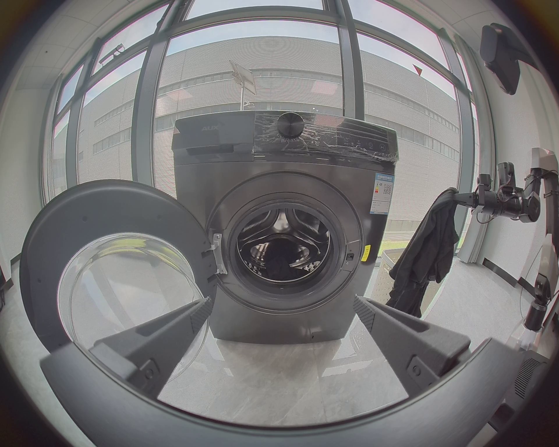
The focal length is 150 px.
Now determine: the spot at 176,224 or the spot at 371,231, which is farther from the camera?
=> The spot at 371,231
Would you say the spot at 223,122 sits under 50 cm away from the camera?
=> Yep
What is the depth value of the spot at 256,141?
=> 30.6 cm
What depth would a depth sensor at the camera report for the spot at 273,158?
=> 32.5 cm
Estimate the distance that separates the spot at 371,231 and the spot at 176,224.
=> 48.2 cm
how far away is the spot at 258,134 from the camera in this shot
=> 30.4 cm
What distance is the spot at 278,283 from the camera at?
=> 52.4 cm
